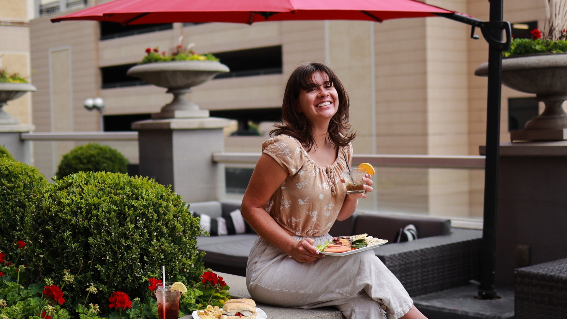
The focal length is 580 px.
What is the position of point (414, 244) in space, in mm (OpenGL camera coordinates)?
(1056, -680, -4664)

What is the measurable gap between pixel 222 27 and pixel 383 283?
29.9 m

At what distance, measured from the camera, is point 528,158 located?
4906mm

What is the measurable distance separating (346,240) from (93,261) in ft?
4.05

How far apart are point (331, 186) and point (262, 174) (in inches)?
14.5

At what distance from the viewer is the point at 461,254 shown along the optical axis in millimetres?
4812

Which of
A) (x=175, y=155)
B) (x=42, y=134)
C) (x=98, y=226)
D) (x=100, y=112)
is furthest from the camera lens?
(x=100, y=112)

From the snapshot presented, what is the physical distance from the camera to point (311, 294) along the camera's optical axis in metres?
2.79

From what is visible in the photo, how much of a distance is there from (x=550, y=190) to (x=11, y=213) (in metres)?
4.19

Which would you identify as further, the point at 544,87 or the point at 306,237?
the point at 544,87

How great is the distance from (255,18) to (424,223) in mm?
2461

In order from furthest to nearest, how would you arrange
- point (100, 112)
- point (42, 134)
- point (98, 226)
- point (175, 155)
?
point (100, 112), point (42, 134), point (175, 155), point (98, 226)

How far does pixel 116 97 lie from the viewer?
121 feet

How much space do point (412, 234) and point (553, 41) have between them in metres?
2.00

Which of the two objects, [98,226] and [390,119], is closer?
[98,226]

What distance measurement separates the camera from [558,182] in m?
4.73

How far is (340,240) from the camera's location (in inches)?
112

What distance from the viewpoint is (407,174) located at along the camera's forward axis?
22.9ft

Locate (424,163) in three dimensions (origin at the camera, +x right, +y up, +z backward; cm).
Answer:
(141, -4, -580)

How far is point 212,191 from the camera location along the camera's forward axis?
313 inches

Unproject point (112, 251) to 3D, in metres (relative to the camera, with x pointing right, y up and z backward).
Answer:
(-0.83, -0.45, -2.82)

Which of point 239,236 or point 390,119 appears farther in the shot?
point 390,119

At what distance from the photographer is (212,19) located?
5.52 meters
